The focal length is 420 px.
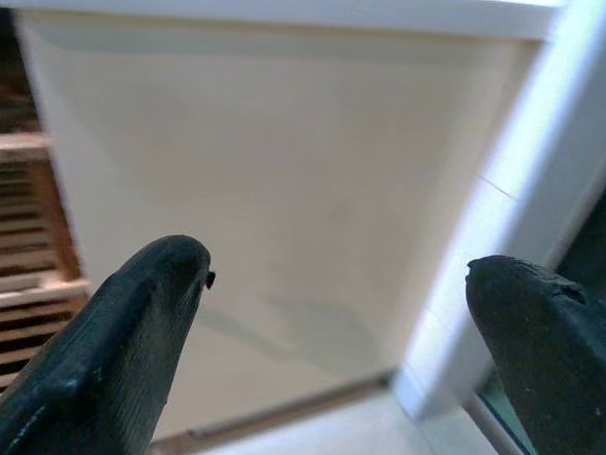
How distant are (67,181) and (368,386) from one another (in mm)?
634

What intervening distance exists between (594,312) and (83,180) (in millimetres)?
407

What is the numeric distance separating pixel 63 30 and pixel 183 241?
30.1 centimetres

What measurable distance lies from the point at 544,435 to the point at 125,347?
0.074m

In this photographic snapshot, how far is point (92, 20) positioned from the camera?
306 millimetres

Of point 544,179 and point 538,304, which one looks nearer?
point 538,304

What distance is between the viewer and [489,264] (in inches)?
3.69

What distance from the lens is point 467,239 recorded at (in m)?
0.593

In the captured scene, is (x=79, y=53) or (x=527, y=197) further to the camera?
(x=527, y=197)

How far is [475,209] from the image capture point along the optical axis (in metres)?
0.559

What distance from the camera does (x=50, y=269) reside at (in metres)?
0.507

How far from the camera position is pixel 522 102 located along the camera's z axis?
0.471 meters

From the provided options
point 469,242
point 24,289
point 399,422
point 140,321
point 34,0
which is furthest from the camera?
point 399,422

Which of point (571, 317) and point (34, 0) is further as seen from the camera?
point (34, 0)

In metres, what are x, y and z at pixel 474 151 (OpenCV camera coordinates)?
(0.208, -0.092, 0.500)

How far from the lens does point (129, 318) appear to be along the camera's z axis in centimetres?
6.6

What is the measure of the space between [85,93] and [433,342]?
26.29 inches

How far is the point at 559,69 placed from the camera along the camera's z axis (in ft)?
1.482

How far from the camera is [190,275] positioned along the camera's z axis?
0.094 m

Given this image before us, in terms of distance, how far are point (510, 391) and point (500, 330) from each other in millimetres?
12

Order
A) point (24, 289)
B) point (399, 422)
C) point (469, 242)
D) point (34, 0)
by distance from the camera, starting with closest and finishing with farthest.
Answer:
point (34, 0) → point (24, 289) → point (469, 242) → point (399, 422)

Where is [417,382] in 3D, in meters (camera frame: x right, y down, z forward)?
(0.222, 0.300, 0.799)

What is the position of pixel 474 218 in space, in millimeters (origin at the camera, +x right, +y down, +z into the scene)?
(236, -13, 570)
